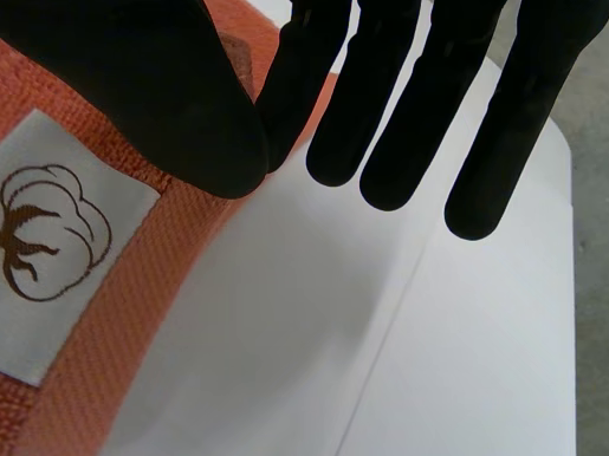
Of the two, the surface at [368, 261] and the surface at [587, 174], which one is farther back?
the surface at [587, 174]
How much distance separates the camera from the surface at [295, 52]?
0.130 metres
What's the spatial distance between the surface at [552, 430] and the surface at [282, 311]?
0.168 metres
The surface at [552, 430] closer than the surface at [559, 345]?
yes
